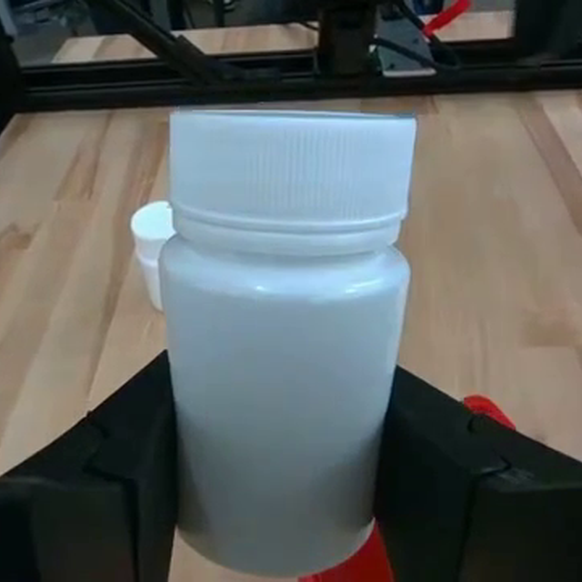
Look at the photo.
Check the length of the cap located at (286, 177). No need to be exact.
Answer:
about 3 cm
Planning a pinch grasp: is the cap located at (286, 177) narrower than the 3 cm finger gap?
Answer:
yes
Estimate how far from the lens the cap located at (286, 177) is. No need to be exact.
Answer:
about 6 cm
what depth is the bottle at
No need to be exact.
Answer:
about 7 cm
